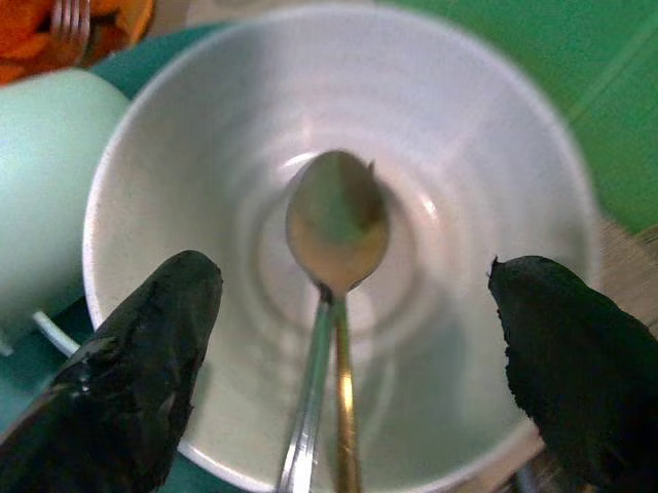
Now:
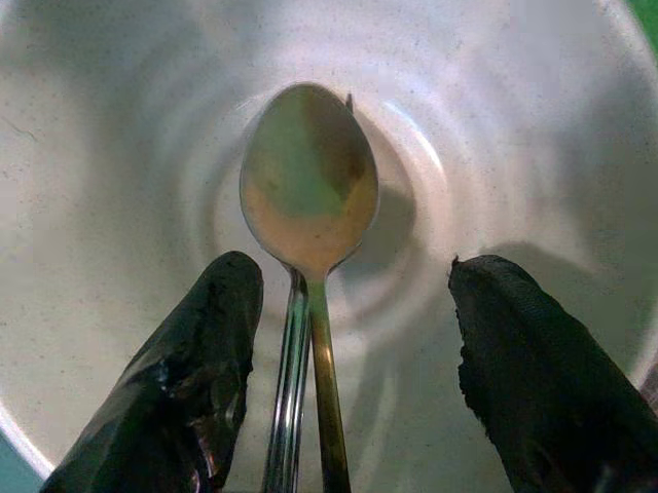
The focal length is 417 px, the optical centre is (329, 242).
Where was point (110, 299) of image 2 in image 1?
hidden
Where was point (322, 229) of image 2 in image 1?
[343, 257]
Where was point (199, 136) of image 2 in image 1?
[255, 181]
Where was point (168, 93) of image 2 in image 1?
[237, 149]
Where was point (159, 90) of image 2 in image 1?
[231, 147]
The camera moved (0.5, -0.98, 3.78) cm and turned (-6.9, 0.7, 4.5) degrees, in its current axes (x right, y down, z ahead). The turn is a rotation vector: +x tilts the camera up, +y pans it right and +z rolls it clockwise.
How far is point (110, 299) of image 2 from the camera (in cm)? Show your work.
Same point in image 1: hidden, so can't triangulate
Depth ≈ 11.4 cm
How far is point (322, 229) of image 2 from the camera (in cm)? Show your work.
Same point in image 1: (343, 257)
Lens distortion: small
Without the rotation = (343, 257) rotated by (6.9, -0.7, -4.5) degrees = (337, 206)
Parallax in y = 206 - 229 = -23 px
Pixels from centre = 206 - 242 = -36 px
Depth = (focal length * move down - pixels from centre * move ahead) / parallax = (417 * (-0.98) - (-36) * 3.78) / (-23) = (-408.66 - (-136.08)) / (-23) = -272.58 / (-23) = 11.9 cm
